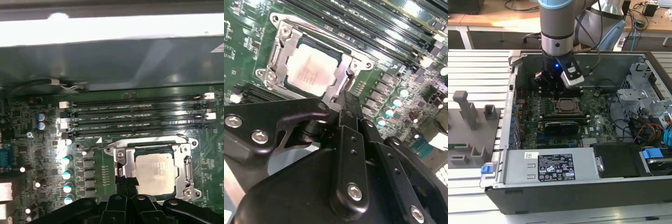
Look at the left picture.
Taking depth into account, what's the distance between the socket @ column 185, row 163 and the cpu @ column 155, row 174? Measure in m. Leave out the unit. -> 0.035
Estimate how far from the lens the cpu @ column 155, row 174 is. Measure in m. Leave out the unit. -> 0.192
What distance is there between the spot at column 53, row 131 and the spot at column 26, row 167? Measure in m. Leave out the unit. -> 0.046
